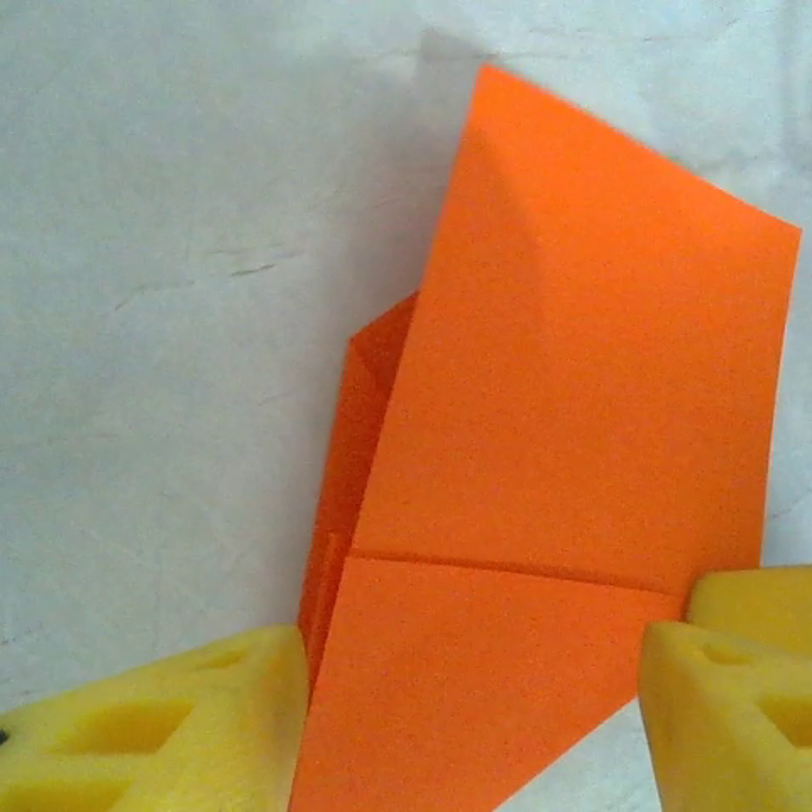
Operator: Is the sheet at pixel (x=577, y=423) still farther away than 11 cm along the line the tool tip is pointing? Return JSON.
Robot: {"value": false}
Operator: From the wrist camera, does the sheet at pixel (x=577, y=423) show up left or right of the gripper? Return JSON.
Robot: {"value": "right"}
